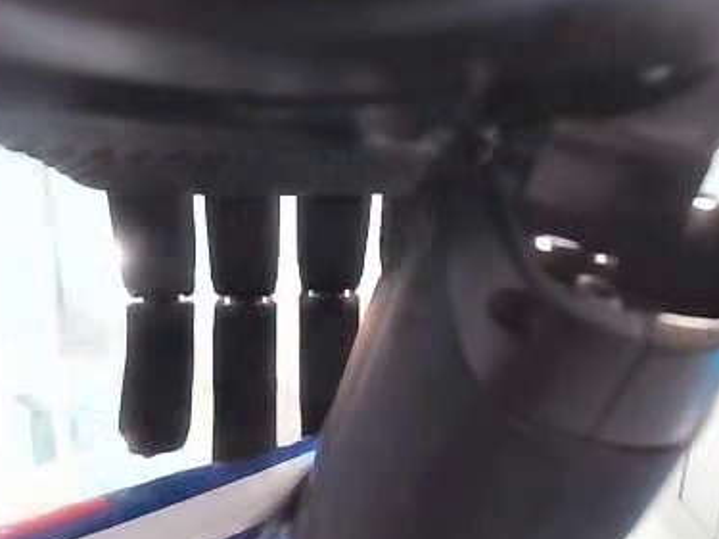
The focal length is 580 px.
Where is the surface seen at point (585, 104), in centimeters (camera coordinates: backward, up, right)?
(-5.7, 1.5, 2.0)

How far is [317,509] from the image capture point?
8.3 cm

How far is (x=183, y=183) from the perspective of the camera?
0.081 meters

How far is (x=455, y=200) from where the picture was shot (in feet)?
0.205

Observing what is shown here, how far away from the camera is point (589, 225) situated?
62 mm

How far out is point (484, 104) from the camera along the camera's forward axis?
0.188 feet

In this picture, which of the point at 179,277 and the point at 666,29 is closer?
the point at 666,29

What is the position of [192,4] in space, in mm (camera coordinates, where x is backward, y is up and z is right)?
(-59, 26, -16)

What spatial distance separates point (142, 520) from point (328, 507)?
3.1cm

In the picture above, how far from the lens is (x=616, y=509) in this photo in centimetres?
6.6

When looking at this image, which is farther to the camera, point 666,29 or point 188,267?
point 188,267

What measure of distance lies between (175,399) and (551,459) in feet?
0.278

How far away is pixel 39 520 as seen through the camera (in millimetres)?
82

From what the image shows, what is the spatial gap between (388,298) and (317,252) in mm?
65

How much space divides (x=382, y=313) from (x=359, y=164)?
0.018 metres

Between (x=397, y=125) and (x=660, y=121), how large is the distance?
0.024m

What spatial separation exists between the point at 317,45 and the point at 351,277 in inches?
3.47

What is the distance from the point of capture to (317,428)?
0.128 m

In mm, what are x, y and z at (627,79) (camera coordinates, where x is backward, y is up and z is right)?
(-56, 16, 24)

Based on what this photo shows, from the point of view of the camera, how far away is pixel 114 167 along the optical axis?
2.88 inches
